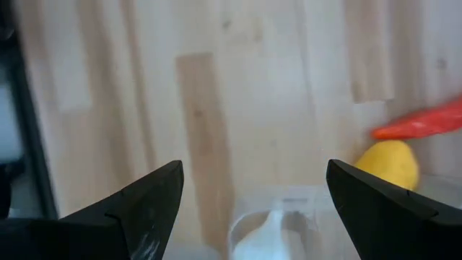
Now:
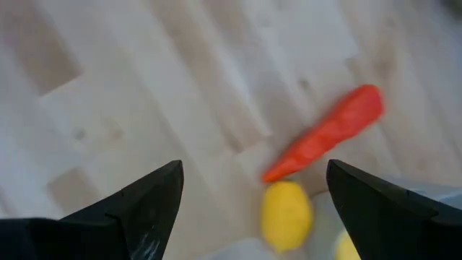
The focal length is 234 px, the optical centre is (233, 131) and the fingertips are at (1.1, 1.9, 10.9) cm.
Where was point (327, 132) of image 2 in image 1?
[450, 115]
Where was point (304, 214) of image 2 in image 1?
[412, 174]
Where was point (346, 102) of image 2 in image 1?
out of view
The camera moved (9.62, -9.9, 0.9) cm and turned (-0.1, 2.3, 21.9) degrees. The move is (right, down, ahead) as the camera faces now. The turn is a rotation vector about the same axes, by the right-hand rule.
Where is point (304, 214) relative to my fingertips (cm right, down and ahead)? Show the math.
In image 1: (412, 174)
Lens distortion: small
Corrected for the turn = (412, 174) rotated by (0.1, -2.3, -21.9) degrees = (401, 106)
Parallax in y = 106 − 214 = -108 px
Pixels from centre = 106 − 131 = -25 px
Depth = (focal length × move down − pixels from centre × move ahead) / parallax = (234 × (-9.9) − (-25) × 0.9) / (-108) = (-2316.6 − (-22.5)) / (-108) = -2294.1 / (-108) = 21.2 cm
Right of the camera = (x − centre x) × depth / focal length = (304 − 233) × 21.2 / 234 = 6.4 cm
Down from the camera = (y − centre y) × depth / focal length = (214 − 131) × 21.2 / 234 = 7.5 cm
From the fingertips = (right, down, depth) − fingertips = (6.4, 7.5, 21.2) − (1.1, 1.9, 10.9) = (5.3, 5.6, 10.3) cm
Between the fingers? no
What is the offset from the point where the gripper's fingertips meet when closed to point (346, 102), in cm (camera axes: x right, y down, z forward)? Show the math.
In image 1: out of view, so can't triangulate
Depth by eye ≈ 22.5 cm
Right of the camera = (x − centre x) × depth / focal length = (346 − 233) × 22.5 / 234 = 10.9 cm
Down from the camera = (y − centre y) × depth / focal length = (102 − 131) × 22.5 / 234 = -2.8 cm
From the fingertips = (right, down, depth) − fingertips = (10.9, -2.8, 22.5) − (1.1, 1.9, 10.9) = (9.8, -4.7, 11.6) cm
Between the fingers? no
